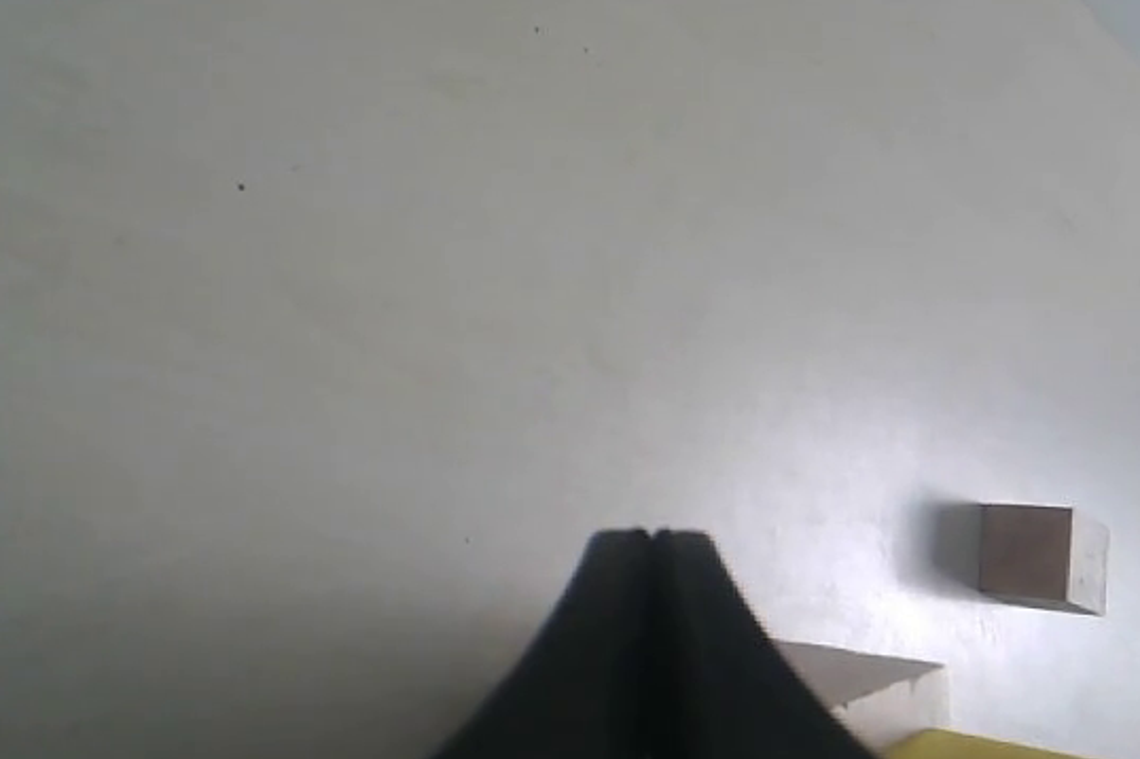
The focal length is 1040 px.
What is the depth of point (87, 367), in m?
0.197
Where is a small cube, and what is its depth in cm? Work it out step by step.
Pixel: (1041, 558)
Edge pixels: (979, 555), (1104, 562)
Size in pixels = √((1104 - 979)² + (562 - 555)²) = 125 px
Actual size ≈ 5.4 cm
Depth = focal length · actual size / size in pixels = 1040 · 5.4 / 125 = 44.9 cm
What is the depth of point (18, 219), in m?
0.190
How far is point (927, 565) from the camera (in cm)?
42.5
